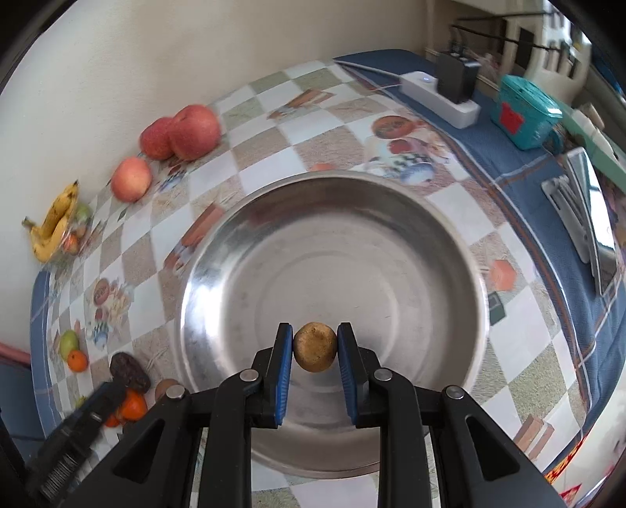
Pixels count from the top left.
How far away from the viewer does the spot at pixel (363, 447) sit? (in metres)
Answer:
0.125
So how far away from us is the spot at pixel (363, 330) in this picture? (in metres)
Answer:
0.171
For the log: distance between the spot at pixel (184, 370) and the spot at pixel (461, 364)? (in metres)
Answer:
0.199
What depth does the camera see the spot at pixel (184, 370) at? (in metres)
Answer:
0.154
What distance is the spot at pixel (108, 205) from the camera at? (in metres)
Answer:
0.318
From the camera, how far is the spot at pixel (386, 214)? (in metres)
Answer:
0.185
